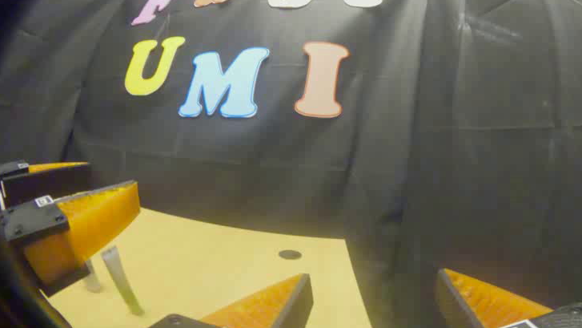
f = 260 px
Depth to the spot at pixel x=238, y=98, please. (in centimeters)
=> Approximately 88.2 centimeters.
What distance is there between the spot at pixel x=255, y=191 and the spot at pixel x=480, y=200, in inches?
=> Approximately 26.3 inches.
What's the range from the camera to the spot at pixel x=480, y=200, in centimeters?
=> Approximately 52.0 centimeters.
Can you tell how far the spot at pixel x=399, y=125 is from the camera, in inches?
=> Approximately 31.7 inches.
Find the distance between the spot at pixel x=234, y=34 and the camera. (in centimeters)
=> Approximately 89.7 centimeters.
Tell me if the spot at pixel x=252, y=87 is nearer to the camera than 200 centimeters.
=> Yes.
